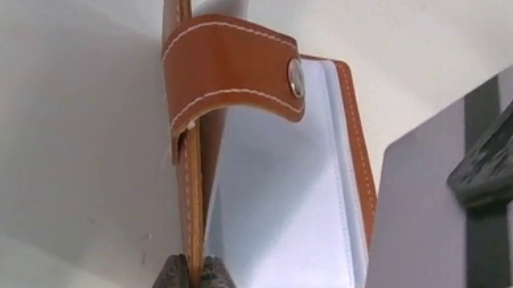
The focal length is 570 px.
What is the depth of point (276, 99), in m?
0.128
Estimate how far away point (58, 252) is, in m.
0.182
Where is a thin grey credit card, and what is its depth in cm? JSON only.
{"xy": [454, 254], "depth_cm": 14.5}
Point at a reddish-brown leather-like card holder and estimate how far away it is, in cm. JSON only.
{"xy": [271, 164], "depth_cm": 21.7}
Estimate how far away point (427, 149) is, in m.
0.183
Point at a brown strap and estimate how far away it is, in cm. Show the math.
Pixel: (225, 56)
Edges: (165, 82), (290, 67)
Size in the image = sqrt((290 - 165)**2 + (82 - 67)**2) = 126 px
Actual size ~ 2.9 cm
Depth = focal length * actual size / size in the image = 570 * 2.9 / 126 = 13.1 cm
